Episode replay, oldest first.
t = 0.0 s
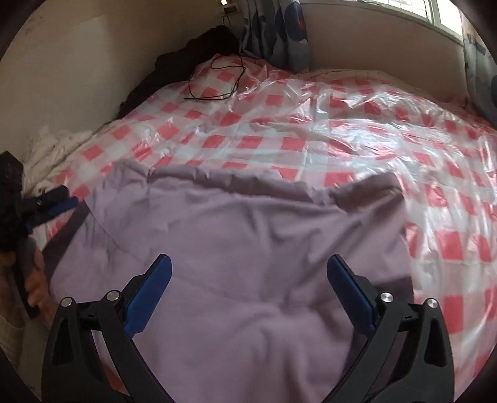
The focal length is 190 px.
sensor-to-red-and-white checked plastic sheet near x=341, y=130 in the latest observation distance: 0.422m.
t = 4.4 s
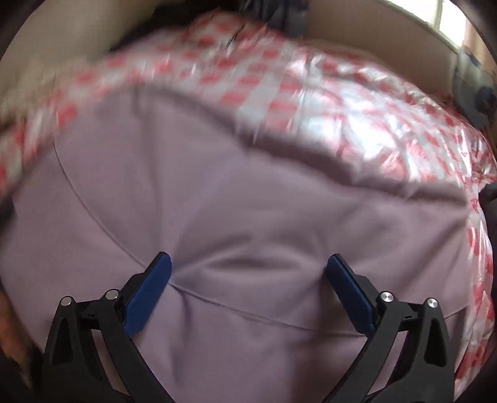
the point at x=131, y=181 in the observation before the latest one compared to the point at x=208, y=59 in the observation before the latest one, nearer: The point at x=131, y=181 in the observation before the latest one.
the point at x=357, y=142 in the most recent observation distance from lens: 0.282m.
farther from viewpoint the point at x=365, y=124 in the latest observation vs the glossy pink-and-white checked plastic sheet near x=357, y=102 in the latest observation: The glossy pink-and-white checked plastic sheet near x=357, y=102 in the latest observation.
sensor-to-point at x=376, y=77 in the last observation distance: 0.456m.
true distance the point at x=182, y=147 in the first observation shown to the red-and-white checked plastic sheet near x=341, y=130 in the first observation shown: 0.437m.
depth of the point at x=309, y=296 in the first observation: 0.188m.
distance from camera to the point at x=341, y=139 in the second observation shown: 0.283m.
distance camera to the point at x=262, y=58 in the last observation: 0.502m.
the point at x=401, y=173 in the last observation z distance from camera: 0.248m.
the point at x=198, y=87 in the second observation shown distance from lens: 0.405m.
